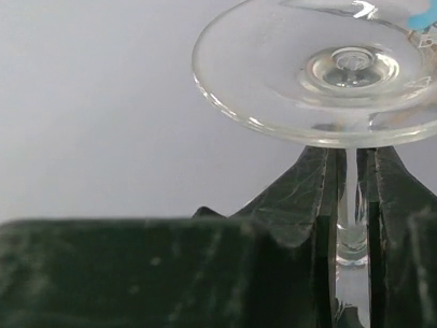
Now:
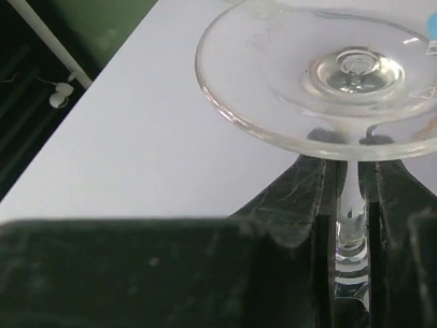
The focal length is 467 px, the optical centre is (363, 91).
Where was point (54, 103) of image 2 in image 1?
out of view
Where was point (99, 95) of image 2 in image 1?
out of view
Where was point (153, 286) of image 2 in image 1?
on the gripper
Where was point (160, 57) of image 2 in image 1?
out of view
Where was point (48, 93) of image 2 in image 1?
out of view
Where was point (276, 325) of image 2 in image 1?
on the gripper
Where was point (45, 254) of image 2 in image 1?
on the gripper
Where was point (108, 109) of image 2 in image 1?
out of view
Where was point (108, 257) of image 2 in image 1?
on the gripper
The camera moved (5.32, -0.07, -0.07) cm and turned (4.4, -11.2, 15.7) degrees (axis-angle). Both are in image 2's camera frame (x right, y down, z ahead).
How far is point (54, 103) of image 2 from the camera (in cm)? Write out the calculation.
Match in image 1: out of view, so can't triangulate
Depth by eye: about 214.2 cm
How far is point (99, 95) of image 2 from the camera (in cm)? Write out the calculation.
Match in image 1: out of view, so can't triangulate
Depth by eye: about 88.5 cm
